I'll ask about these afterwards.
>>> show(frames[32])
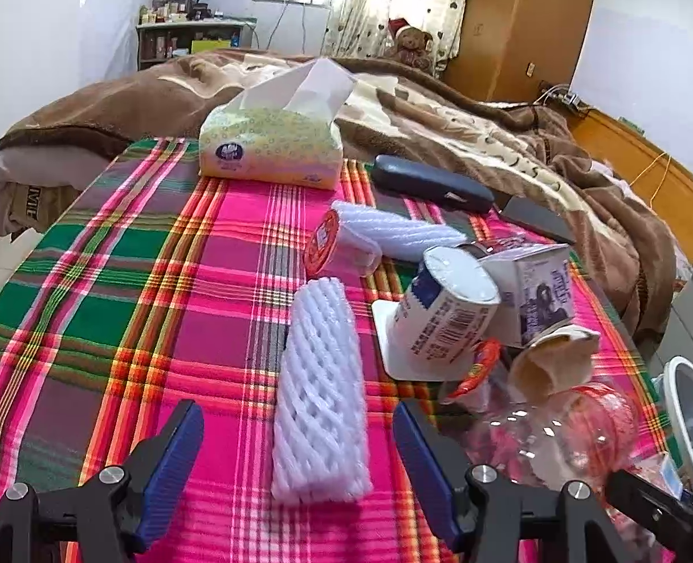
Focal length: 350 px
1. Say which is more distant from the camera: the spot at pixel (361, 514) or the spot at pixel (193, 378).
The spot at pixel (193, 378)
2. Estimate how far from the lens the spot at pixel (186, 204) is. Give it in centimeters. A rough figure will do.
27 cm
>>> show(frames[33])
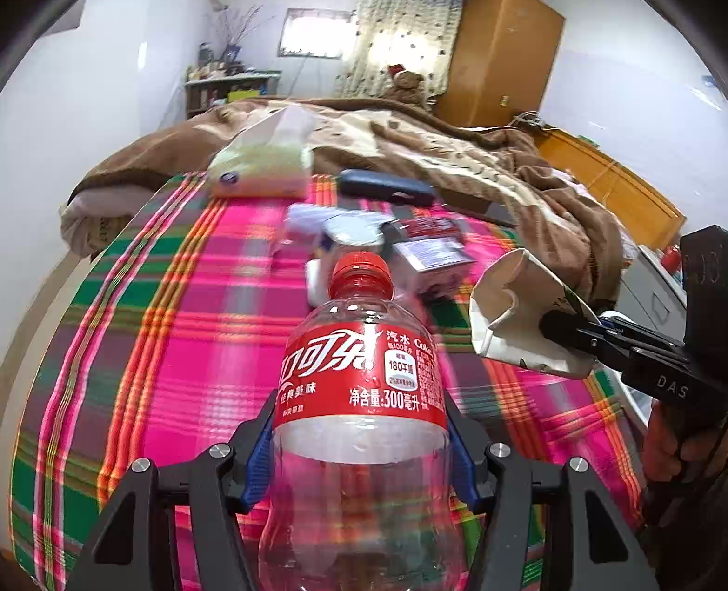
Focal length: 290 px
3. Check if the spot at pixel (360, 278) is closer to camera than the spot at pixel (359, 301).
No
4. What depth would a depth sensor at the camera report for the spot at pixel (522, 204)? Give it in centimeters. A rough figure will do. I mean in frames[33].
71 cm
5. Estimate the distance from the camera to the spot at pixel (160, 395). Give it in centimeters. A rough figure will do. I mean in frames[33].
14 cm
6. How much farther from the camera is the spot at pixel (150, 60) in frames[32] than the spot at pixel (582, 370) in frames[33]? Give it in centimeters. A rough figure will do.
154 cm
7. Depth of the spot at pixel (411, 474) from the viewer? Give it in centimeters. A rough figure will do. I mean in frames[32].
9 cm
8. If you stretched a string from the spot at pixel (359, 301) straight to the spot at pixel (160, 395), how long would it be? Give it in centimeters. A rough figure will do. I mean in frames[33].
15 cm
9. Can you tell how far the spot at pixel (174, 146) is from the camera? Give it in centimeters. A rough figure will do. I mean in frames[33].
45 cm
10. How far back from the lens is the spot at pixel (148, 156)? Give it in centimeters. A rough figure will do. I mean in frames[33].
42 cm
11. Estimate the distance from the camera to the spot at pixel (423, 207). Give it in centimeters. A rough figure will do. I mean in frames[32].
36 cm
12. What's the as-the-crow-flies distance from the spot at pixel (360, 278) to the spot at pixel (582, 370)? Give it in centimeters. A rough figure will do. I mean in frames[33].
15 cm
